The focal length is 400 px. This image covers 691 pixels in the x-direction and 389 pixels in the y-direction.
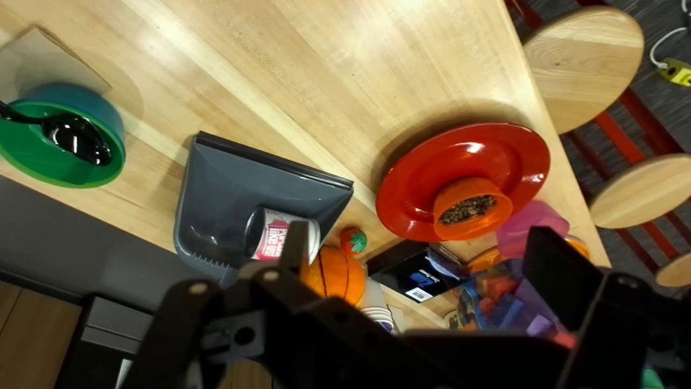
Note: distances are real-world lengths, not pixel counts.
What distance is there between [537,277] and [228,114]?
1.305 ft

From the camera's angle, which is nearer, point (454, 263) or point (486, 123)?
point (486, 123)

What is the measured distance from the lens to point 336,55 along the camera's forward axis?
1.395ft

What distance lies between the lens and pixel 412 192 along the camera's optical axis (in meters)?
0.596

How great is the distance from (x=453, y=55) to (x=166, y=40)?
0.989 feet

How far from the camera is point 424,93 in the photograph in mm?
477

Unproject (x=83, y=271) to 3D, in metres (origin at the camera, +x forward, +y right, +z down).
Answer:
(2.115, -1.403, 0.410)

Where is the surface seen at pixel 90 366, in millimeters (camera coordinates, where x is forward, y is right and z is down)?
(2120, -1368, 917)

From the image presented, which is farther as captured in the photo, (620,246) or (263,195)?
(620,246)

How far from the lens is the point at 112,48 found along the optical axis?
0.390 m

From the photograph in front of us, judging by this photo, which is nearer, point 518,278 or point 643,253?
point 518,278

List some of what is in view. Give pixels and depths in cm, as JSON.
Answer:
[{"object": "dustpan", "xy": [232, 187], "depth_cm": 54.5}]

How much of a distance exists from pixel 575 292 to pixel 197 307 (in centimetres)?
11.4

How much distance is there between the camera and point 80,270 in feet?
6.927

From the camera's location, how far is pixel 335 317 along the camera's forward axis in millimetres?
90

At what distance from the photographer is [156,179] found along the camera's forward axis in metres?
0.525

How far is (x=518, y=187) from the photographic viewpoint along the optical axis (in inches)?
23.98

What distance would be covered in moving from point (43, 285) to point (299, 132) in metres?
2.373
